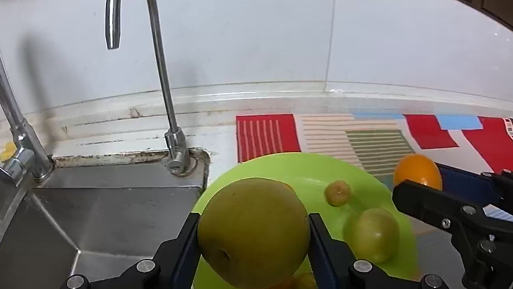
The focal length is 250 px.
Which side should I shove the small yellowish fruit at (337, 193) from, right or left, so it slides out of the frame across the closer side edge?
A) right B) left
B) left
Suppose the image is cut down the middle and the two halves trade places. Would the part of the steel sink at (53, 224) then sit in the left-hand half?
A) yes B) no
B) no
